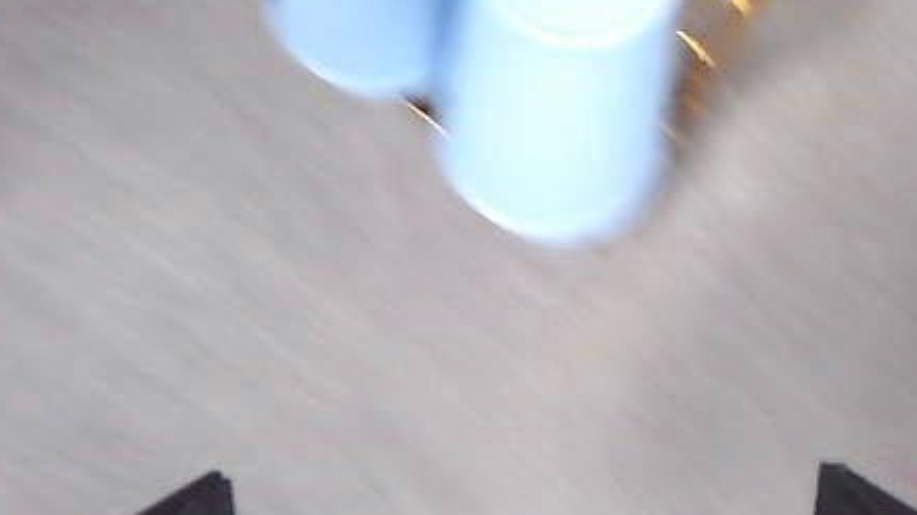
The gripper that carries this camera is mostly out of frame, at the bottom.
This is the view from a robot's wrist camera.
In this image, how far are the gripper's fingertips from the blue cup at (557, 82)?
~6 in
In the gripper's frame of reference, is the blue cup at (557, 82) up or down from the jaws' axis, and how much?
1 in up
